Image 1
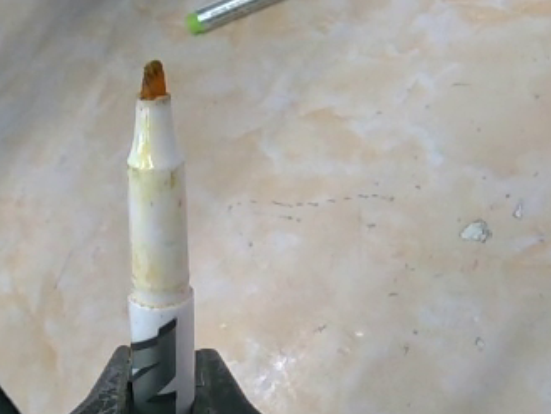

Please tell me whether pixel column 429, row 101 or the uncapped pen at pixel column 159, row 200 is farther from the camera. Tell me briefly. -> Pixel column 429, row 101 is the farther one.
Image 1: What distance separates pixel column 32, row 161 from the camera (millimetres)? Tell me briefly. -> The depth is 344 millimetres.
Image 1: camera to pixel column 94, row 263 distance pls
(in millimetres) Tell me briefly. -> I'd say 292 millimetres.
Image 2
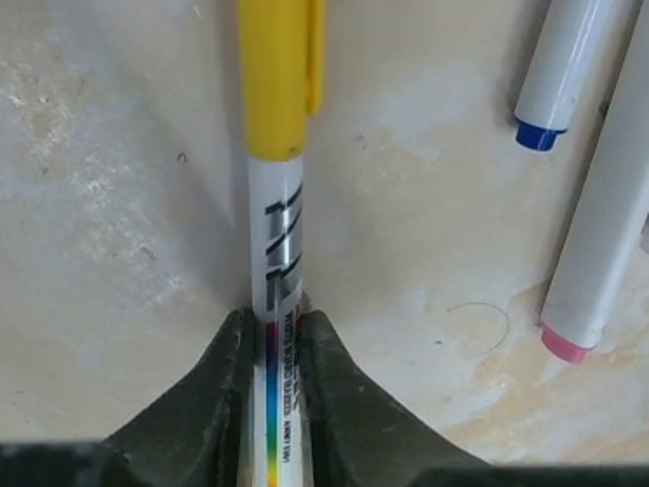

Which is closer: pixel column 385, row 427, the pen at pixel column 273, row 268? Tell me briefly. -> That would be pixel column 385, row 427.
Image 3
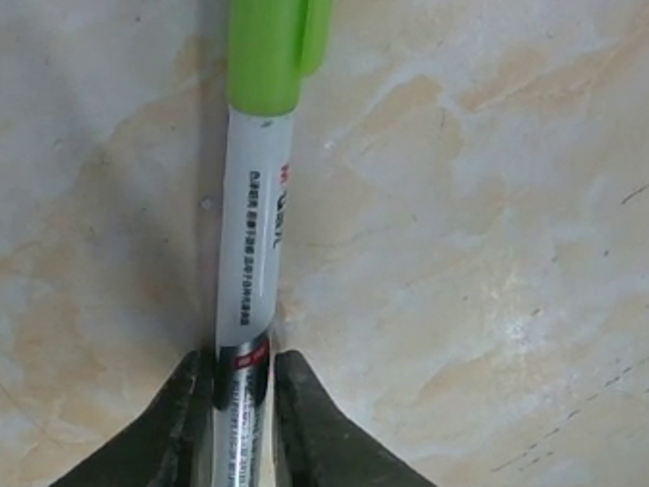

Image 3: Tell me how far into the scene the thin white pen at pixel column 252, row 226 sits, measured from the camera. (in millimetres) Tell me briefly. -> The thin white pen at pixel column 252, row 226 sits about 124 millimetres away.
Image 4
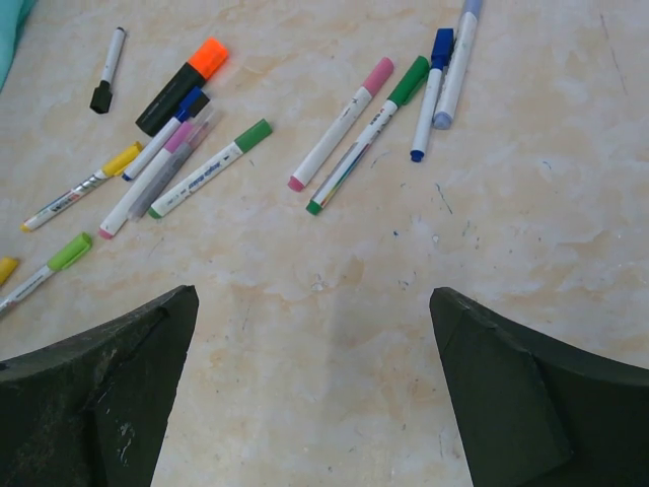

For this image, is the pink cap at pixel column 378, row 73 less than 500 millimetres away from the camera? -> Yes
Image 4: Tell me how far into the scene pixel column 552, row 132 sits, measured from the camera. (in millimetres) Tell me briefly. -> Its depth is about 253 millimetres.
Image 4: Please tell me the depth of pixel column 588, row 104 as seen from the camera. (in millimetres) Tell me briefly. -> Roughly 252 millimetres.
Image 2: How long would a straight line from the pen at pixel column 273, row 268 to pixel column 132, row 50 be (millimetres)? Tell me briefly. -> It comes to 49 millimetres.
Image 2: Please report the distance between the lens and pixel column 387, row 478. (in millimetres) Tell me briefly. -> That's 67 millimetres.
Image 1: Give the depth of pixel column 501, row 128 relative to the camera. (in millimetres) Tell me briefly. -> Maybe 246 millimetres.
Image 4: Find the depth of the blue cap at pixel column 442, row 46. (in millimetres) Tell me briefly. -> About 285 millimetres.
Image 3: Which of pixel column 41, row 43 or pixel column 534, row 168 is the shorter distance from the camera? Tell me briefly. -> The nearer one is pixel column 41, row 43.
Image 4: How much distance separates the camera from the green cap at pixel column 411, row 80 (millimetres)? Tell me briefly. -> That's 287 millimetres.
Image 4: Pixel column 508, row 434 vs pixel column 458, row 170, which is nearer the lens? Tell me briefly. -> Pixel column 508, row 434 is in front.
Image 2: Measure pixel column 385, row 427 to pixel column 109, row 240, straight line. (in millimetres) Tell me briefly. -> That's roughly 76 millimetres.
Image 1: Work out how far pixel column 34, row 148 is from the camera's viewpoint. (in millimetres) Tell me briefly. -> Around 348 millimetres.
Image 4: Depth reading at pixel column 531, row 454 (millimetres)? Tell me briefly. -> Somewhere near 82 millimetres.
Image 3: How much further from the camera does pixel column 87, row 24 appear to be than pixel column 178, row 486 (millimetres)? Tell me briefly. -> Pixel column 87, row 24 sits 22 millimetres further back.
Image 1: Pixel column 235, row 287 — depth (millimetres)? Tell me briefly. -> Approximately 257 millimetres.
